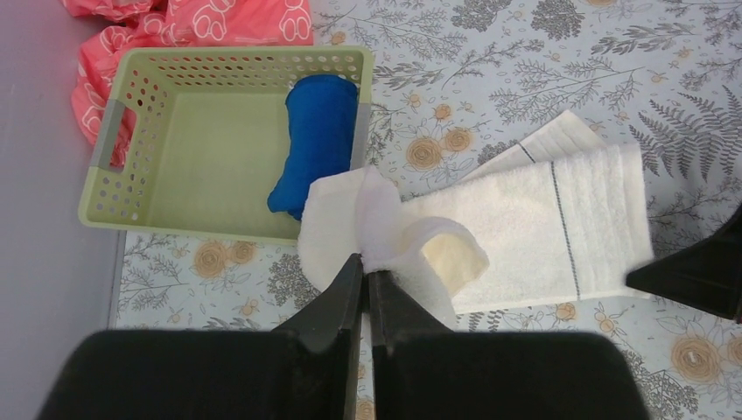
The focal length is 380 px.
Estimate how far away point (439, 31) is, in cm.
46.4
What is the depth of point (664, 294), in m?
0.33
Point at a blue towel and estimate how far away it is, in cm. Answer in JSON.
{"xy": [323, 96], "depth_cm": 39.6}
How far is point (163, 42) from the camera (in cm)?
46.9
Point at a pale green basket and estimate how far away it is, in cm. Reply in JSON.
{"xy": [202, 94], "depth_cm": 49.1}
